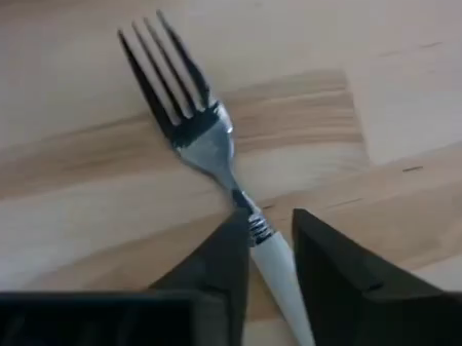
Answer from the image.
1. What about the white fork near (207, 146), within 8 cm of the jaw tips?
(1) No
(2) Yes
(2)
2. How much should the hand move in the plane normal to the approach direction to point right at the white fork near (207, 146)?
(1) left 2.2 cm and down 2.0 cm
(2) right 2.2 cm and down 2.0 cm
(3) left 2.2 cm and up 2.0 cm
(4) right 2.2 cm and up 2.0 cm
(3)
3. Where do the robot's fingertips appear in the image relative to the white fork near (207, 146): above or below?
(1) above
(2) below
(2)
